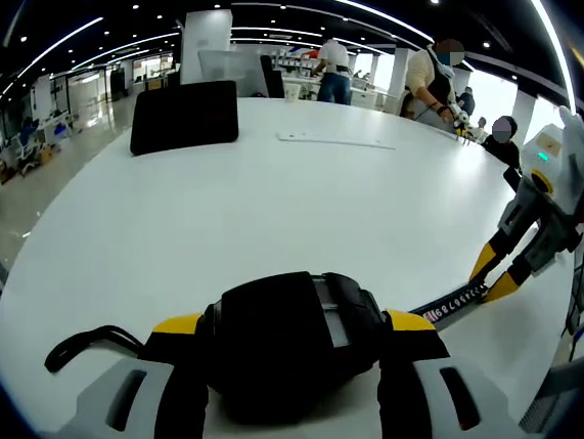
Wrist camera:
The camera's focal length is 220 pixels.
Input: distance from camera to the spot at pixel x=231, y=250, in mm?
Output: It's about 195 mm away.
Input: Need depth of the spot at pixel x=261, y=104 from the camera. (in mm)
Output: It's roughly 751 mm from the lens.
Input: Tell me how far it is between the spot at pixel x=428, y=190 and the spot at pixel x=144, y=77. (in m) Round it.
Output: approx 6.51 m
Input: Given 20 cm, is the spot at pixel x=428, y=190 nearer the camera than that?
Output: no
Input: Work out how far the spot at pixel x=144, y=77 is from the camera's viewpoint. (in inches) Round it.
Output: I'd say 148 in.
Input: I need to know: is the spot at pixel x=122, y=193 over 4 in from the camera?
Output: yes
